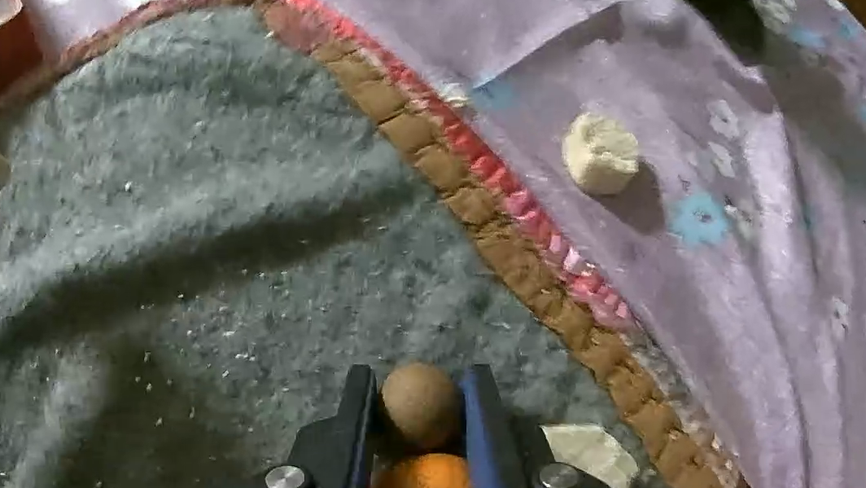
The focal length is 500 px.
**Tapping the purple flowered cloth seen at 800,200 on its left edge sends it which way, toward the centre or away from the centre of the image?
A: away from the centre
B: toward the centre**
A

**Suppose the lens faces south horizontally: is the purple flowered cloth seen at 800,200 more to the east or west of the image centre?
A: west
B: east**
A

